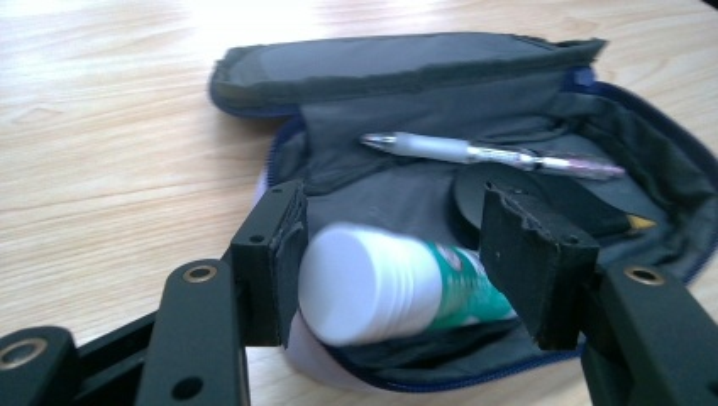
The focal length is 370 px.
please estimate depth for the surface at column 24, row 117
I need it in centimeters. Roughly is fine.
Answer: approximately 19 cm
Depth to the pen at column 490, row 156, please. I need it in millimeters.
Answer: approximately 188 mm
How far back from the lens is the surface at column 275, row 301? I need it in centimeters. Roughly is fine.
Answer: approximately 7 cm
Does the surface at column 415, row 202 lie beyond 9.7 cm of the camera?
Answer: yes
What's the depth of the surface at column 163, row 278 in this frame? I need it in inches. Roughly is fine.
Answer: approximately 6 in
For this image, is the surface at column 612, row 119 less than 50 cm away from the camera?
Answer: yes
